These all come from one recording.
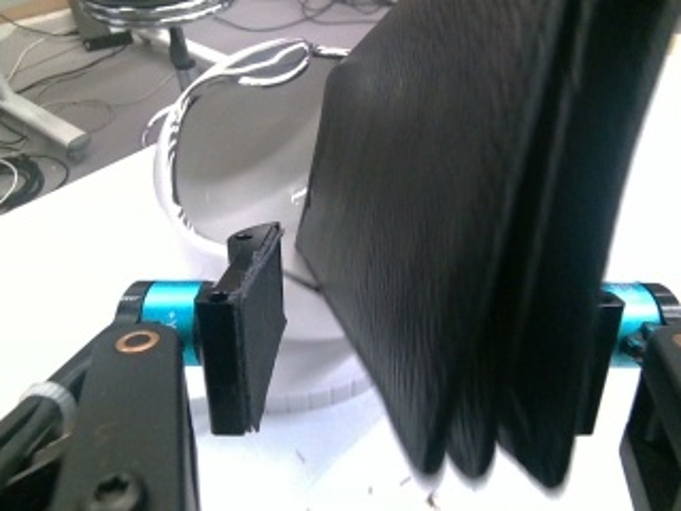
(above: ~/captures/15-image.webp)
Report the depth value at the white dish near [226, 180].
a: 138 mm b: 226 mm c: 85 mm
b: 226 mm
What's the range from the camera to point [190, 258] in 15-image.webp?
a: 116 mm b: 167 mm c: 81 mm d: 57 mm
b: 167 mm
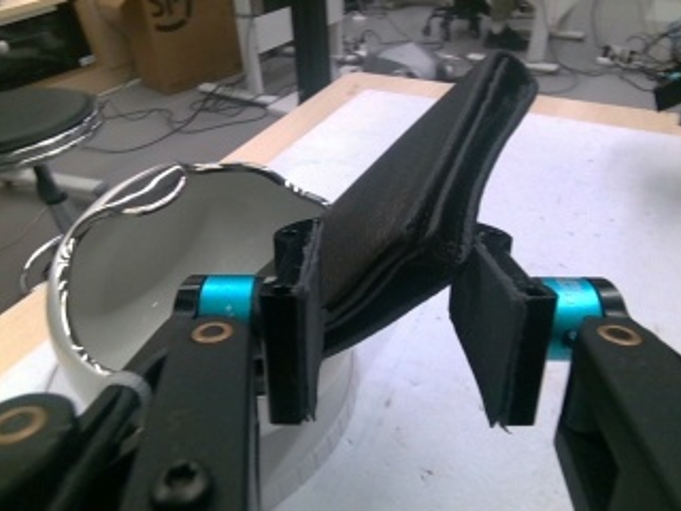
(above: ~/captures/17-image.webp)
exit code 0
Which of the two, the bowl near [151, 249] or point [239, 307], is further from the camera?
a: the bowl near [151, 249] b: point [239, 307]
a: the bowl near [151, 249]
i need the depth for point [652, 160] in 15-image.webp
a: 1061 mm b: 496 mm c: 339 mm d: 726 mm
c: 339 mm
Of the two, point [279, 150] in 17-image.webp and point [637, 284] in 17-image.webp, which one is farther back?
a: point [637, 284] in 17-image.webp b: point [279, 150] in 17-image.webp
b: point [279, 150] in 17-image.webp
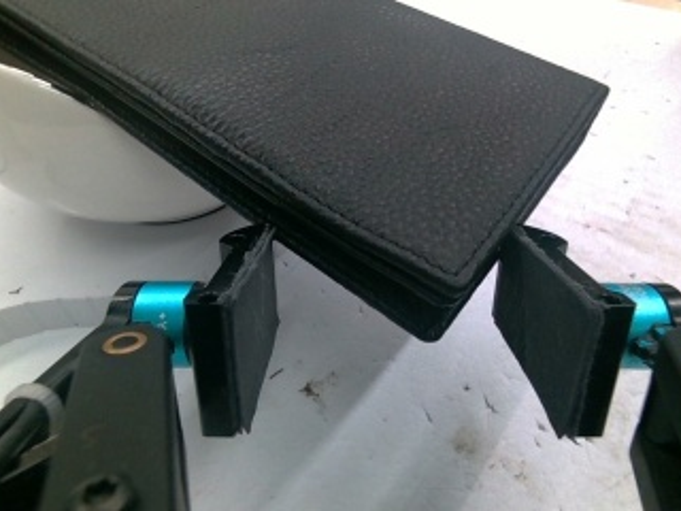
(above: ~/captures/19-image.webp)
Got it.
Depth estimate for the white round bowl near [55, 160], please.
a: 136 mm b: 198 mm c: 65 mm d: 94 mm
a: 136 mm
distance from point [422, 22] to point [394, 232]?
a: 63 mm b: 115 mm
b: 115 mm
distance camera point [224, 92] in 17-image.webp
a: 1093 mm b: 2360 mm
b: 2360 mm
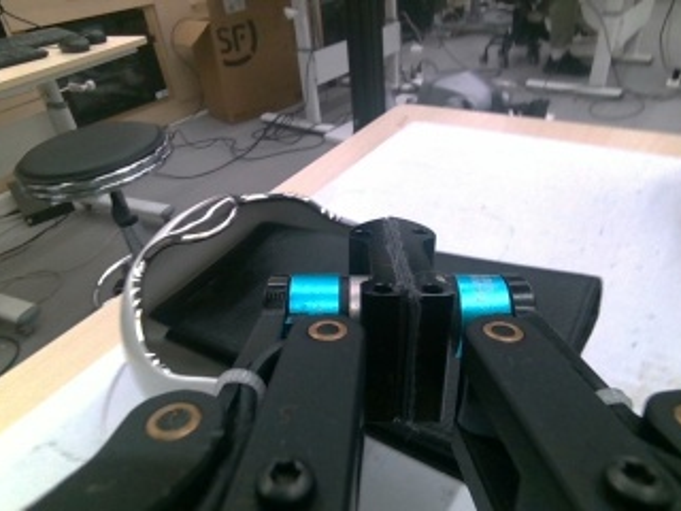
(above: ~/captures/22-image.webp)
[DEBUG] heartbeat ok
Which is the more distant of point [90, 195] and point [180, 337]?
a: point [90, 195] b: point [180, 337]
a: point [90, 195]
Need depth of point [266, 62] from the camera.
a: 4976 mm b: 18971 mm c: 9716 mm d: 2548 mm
d: 2548 mm
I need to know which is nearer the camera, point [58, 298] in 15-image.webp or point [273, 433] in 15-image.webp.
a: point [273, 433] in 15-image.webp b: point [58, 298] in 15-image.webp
a: point [273, 433] in 15-image.webp
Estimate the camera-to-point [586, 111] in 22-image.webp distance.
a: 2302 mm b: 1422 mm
a: 2302 mm
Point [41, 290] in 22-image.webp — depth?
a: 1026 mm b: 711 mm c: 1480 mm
c: 1480 mm
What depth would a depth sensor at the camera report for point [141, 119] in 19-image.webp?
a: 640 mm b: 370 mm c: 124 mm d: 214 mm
c: 124 mm
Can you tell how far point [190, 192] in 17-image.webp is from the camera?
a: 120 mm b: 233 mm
b: 233 mm
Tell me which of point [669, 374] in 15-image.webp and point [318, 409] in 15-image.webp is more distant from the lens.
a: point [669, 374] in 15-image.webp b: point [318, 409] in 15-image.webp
b: point [318, 409] in 15-image.webp
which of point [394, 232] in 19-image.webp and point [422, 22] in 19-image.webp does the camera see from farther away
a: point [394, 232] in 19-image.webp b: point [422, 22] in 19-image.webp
b: point [422, 22] in 19-image.webp
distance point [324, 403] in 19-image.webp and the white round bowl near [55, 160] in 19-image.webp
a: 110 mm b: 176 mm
a: 110 mm
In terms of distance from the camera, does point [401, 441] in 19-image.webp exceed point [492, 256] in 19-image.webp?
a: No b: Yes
b: Yes
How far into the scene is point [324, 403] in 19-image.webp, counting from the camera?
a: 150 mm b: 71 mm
a: 150 mm
